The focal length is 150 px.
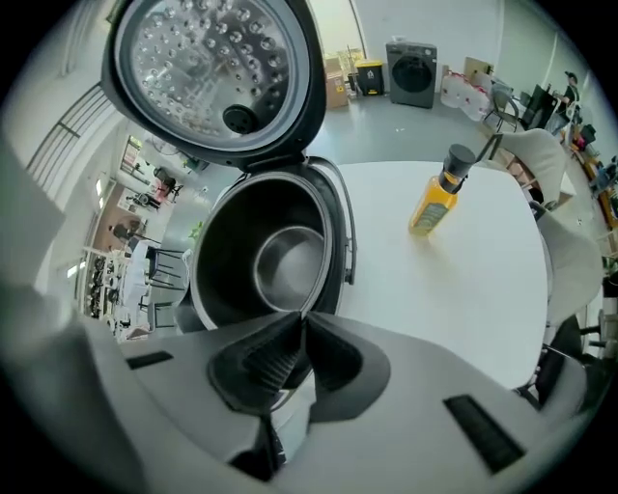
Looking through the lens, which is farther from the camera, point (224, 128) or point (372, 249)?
point (372, 249)

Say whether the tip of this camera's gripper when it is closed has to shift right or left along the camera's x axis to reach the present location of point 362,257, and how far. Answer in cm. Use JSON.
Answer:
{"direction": "right", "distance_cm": 12.9}

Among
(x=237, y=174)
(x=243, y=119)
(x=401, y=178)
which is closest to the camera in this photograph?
(x=243, y=119)

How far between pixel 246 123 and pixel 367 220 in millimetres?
304

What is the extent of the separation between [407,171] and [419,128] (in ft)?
5.765

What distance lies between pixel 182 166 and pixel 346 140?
14.221ft

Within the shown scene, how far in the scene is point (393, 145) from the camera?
1.232m

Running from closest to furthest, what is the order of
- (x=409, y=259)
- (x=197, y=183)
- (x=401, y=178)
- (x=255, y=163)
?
(x=255, y=163) → (x=409, y=259) → (x=401, y=178) → (x=197, y=183)

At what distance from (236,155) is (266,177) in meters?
0.102

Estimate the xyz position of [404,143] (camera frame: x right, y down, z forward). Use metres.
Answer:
(1.028, -1.051, 1.194)

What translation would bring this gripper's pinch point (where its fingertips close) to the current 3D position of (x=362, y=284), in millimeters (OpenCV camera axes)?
(124, 35, 183)

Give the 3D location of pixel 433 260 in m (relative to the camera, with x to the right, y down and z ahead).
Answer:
(0.264, 0.037, 0.248)

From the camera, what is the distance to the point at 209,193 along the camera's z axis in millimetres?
2245

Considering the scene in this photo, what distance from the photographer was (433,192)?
16.9cm

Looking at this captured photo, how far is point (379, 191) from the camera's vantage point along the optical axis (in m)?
0.340

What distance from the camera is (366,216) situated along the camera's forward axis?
0.333m

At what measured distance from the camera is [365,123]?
1.470m

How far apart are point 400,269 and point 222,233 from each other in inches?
13.59

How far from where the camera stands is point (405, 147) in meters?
1.178

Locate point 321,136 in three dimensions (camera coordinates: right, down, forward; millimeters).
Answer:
(182, -1376, 1642)

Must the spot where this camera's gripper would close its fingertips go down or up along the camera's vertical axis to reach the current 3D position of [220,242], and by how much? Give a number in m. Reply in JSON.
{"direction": "up", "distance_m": 0.052}

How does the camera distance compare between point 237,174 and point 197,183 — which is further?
point 197,183

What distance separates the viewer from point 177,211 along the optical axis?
269.7 cm

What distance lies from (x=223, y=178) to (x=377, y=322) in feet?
9.296

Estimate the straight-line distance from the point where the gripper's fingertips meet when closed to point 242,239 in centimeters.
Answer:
17.5

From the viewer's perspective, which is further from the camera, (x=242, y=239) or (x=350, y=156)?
(x=350, y=156)

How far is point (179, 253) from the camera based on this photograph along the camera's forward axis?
1.991m
